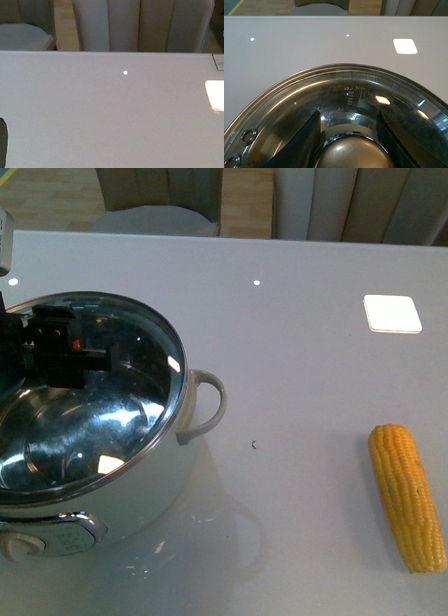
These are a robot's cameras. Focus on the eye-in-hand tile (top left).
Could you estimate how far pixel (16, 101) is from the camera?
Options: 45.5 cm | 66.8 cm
66.8 cm

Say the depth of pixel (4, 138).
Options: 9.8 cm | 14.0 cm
9.8 cm

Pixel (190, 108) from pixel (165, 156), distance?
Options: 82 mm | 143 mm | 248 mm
143 mm

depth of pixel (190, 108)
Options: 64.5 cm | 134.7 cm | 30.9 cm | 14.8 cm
64.5 cm

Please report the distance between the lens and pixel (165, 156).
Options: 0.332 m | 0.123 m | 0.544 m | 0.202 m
0.544 m

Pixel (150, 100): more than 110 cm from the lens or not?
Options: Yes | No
No

